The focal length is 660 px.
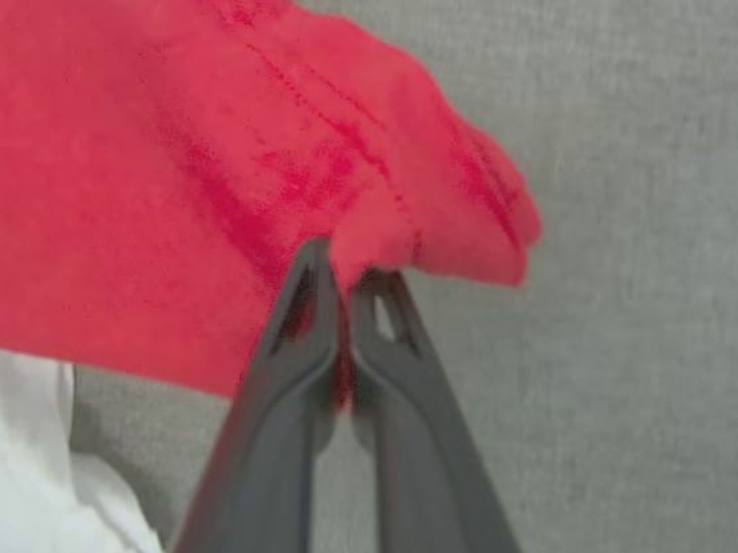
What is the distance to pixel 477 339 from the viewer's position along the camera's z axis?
16.1cm

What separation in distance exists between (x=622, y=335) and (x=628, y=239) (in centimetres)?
2.3

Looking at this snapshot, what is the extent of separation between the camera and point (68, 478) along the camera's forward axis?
153 millimetres

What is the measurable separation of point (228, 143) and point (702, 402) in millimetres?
130

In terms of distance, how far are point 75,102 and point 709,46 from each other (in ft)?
0.52

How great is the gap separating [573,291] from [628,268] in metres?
0.01

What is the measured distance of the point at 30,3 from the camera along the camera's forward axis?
15.4 centimetres

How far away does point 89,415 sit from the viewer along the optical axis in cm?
16.3

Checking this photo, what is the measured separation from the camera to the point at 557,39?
160 millimetres

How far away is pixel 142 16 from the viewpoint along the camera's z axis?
154 millimetres

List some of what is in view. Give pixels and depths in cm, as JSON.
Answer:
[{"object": "garment", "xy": [18, 78], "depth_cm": 15.4}]

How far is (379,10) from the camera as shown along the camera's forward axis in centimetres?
15.9

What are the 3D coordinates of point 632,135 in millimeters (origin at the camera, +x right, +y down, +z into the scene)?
(65, -35, 161)

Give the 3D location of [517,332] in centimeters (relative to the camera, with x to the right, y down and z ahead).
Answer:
(3.6, 1.3, 16.1)

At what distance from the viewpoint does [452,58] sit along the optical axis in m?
0.16
